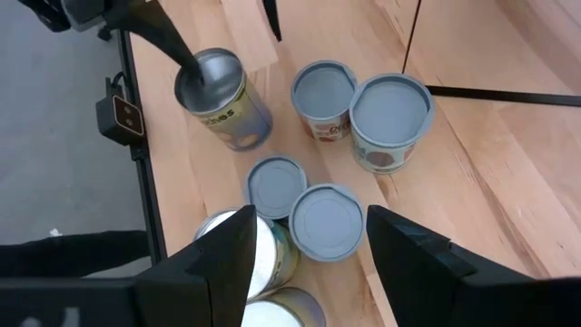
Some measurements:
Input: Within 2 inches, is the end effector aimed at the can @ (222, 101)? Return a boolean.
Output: false
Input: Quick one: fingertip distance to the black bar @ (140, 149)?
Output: approx. 13.0 inches
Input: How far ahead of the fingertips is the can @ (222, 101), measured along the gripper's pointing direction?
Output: approx. 6.3 inches
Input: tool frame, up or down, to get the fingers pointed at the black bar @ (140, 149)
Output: down
